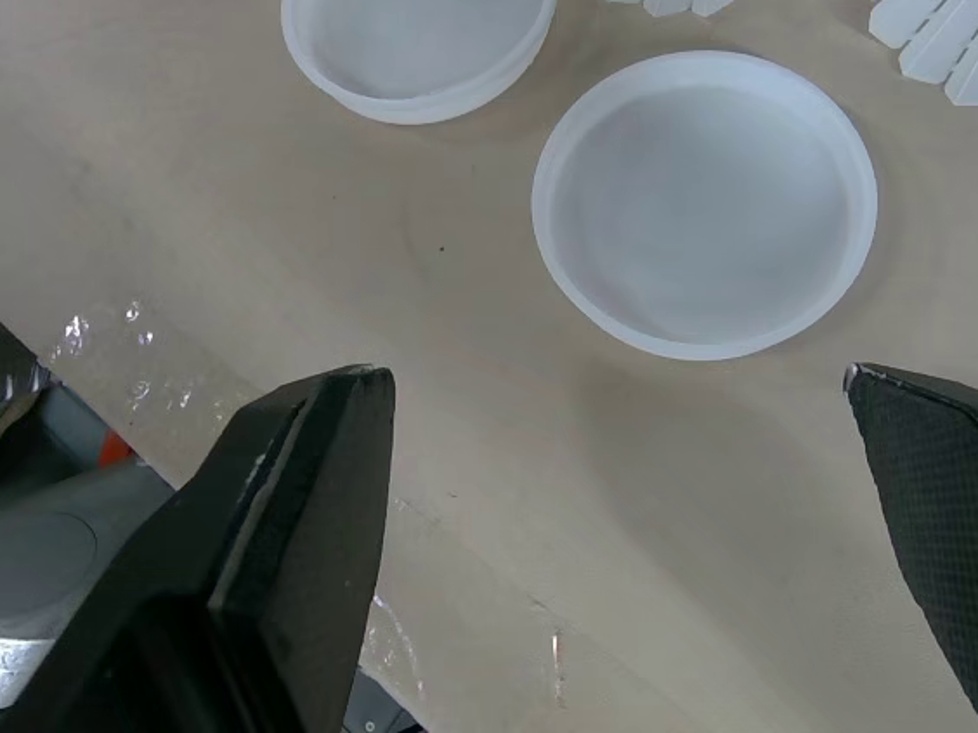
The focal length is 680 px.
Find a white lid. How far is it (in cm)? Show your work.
Pixel: (418, 4)
Endpoints: (283, 12), (552, 12)
Span in pixels = 552 - 283 = 269 px
True span: about 6.7 cm
Distance from the camera = focal length * true span / span in pixels = 680 * 6.7 / 269 = 16.9 cm
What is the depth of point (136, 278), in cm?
16.1
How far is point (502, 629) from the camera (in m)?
0.13
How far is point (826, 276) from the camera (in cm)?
13.5
